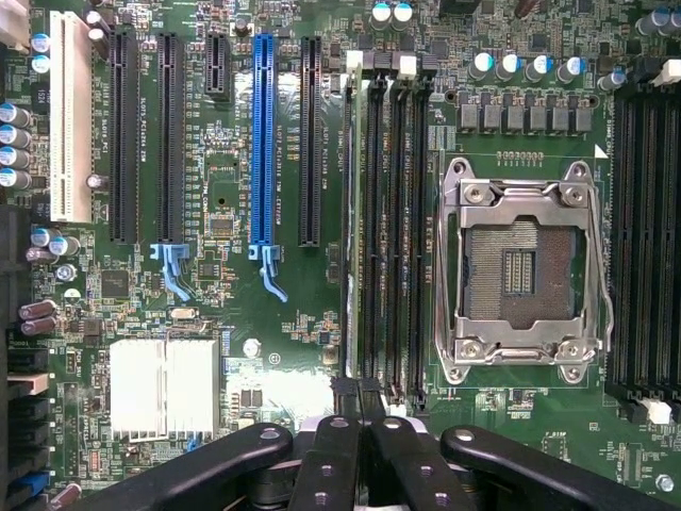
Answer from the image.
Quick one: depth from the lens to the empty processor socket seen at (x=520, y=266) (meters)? 0.190 meters
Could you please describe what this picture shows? A black robotic gripper is positioned over a green circuit board with long slots, a metal-framed socket and many small electronic components.
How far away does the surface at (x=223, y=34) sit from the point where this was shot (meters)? 0.177 meters
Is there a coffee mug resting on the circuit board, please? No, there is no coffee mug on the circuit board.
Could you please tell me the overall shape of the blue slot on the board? Long, narrow rectangle
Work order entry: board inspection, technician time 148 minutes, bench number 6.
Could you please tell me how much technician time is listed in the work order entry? The listed technician time is 148 minutes.
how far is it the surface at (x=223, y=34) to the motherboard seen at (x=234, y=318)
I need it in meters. 0.123 meters
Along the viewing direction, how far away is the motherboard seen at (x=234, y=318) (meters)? 0.189 meters
